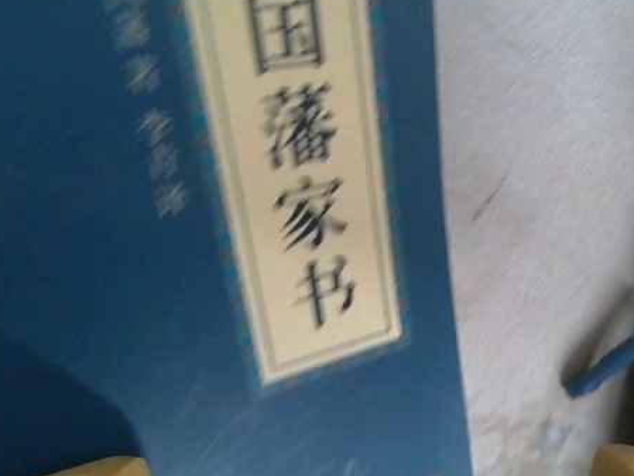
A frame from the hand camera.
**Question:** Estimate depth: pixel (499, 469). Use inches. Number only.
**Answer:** 5.9

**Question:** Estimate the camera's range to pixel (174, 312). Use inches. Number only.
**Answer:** 3.7

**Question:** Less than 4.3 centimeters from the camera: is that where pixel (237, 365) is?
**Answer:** no

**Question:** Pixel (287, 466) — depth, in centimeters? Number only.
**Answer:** 10.7

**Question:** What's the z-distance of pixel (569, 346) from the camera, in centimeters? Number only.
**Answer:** 15.2

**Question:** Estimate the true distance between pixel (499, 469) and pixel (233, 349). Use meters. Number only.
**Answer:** 0.095

